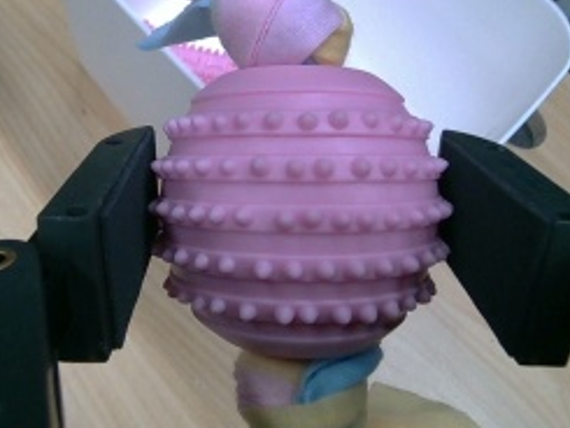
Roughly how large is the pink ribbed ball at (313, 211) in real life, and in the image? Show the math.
True size ≈ 5.0 cm
Edges: (154, 211), (450, 211)
Size in the image = 450 - 154 = 296 px
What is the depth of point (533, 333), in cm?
7.2
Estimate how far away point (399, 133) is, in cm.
8.4
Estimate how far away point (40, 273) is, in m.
0.064
